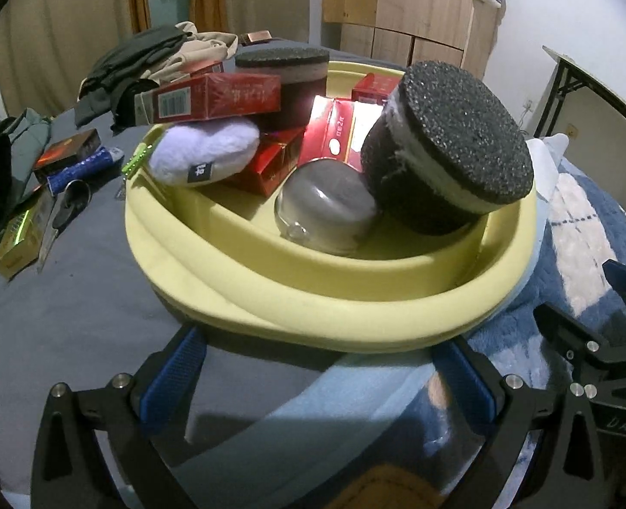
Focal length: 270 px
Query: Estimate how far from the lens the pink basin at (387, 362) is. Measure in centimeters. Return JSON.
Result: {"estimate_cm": null}
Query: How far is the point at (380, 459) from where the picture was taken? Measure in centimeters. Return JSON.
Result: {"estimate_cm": 7}
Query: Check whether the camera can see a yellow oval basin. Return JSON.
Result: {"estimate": true}
